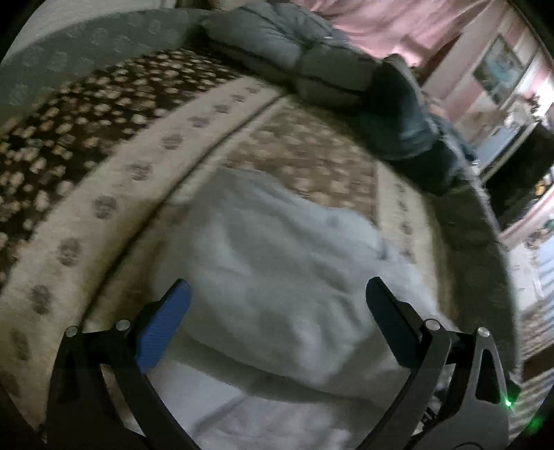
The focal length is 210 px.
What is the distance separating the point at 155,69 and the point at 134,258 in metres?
0.72

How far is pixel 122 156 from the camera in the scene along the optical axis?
0.31 meters

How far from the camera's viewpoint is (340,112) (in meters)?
0.80

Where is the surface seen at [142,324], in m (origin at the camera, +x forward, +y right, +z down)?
(0.065, -0.053, 0.041)

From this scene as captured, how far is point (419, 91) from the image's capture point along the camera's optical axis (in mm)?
596

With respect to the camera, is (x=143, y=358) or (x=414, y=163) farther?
(x=414, y=163)

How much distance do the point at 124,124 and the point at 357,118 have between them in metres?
0.81

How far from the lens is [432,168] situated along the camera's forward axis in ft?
2.25

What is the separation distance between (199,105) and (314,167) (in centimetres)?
34.7

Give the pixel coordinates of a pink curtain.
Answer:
(381, 20)

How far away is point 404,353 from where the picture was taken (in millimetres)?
64

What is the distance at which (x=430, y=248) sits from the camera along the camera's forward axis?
1.701ft

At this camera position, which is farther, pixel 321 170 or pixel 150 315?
pixel 321 170

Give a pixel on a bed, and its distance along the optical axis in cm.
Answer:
[114,193], 27.3 cm

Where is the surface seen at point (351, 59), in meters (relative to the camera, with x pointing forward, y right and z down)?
(0.652, 0.314, -0.664)

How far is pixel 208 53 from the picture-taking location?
2.492 ft

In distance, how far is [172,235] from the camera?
283mm

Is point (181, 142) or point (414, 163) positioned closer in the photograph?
point (181, 142)

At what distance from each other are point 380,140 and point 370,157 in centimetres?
10.6

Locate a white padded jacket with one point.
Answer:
(277, 262)
